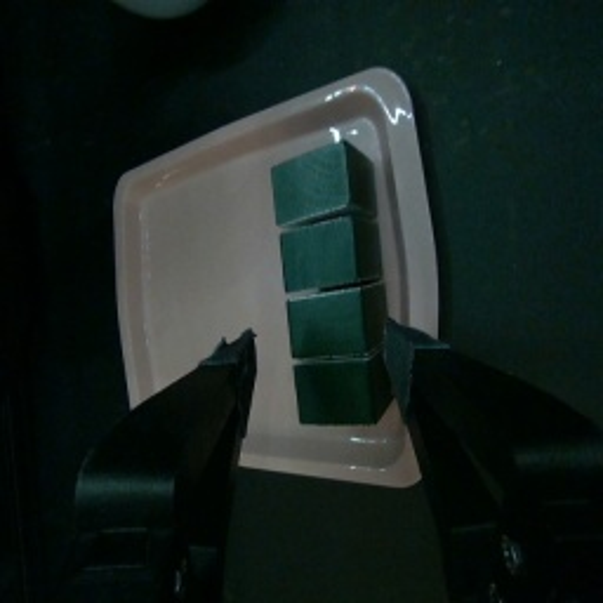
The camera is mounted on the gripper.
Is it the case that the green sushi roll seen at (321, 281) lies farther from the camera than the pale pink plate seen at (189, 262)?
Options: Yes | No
No
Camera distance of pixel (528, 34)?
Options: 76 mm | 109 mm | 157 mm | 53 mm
157 mm
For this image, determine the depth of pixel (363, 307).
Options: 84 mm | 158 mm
158 mm
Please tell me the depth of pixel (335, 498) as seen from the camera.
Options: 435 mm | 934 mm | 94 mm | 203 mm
203 mm
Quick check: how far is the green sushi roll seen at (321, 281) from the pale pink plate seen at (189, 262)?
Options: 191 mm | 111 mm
111 mm
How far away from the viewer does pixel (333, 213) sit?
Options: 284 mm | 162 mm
162 mm
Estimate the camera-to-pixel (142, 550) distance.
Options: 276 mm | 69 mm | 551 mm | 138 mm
69 mm
